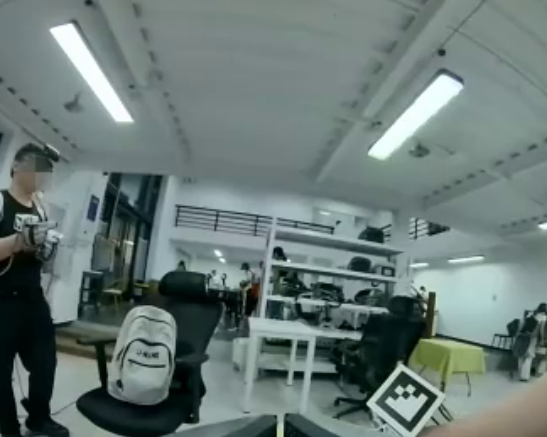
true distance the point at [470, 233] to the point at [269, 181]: 3.81 metres
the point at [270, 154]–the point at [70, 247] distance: 3.21 metres
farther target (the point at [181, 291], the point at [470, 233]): The point at [470, 233]
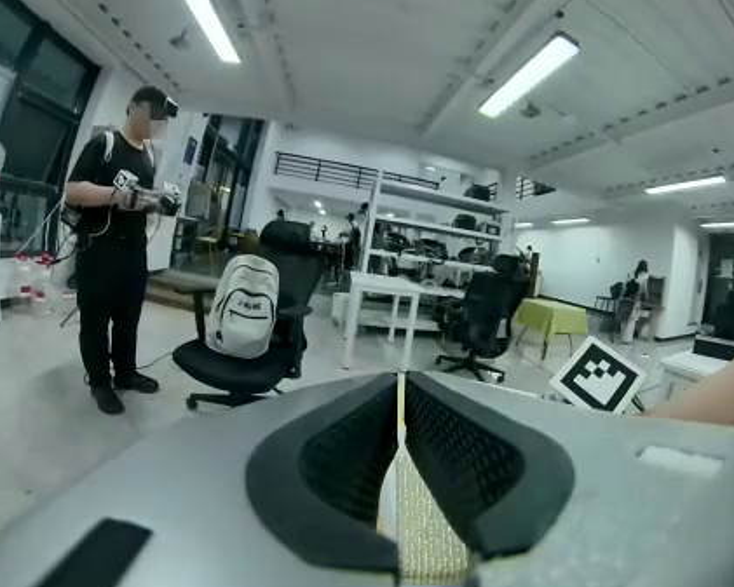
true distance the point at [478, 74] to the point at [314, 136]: 4.17 metres
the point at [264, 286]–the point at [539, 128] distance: 3.72 metres
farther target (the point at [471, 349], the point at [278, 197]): The point at [278, 197]
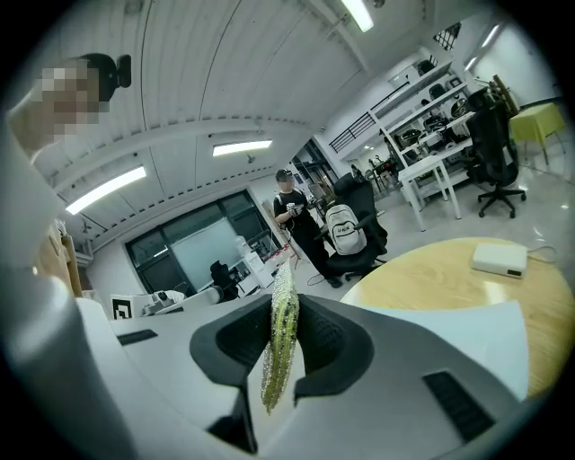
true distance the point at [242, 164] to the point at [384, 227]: 3.80 metres
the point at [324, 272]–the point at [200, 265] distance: 3.10 metres
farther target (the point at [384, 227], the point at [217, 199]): The point at [217, 199]
